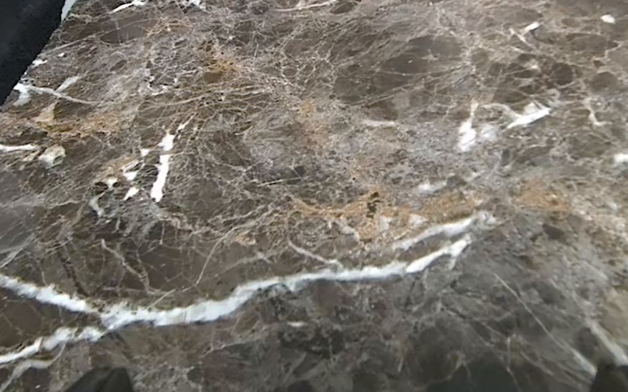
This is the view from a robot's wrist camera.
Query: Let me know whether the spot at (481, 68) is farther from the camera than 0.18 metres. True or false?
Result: true
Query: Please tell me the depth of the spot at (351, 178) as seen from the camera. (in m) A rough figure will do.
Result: The spot at (351, 178) sits about 0.21 metres away.
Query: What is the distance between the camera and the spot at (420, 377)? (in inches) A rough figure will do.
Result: About 7 inches.
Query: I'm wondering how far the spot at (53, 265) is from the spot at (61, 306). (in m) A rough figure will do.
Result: Roughly 0.02 metres.
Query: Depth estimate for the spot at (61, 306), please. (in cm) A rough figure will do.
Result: The depth is 22 centimetres.
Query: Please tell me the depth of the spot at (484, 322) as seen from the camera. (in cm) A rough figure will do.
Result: Close to 17 centimetres.
